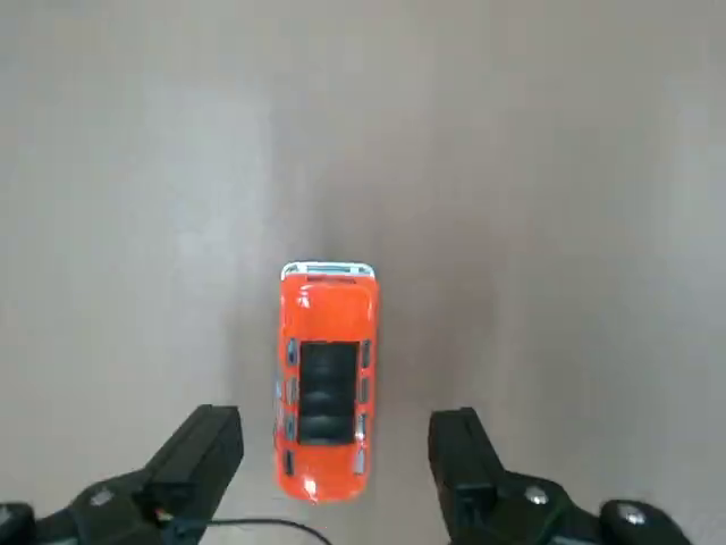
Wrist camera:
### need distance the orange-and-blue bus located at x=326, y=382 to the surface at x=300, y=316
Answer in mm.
32 millimeters.

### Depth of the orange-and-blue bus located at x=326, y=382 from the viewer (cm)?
19.9 centimeters.

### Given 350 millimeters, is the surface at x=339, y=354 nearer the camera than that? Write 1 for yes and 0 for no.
1

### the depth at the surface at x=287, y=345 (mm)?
202 millimeters.

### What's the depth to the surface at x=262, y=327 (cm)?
24.8 centimeters.

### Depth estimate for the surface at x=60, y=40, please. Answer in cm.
22.2 centimeters.

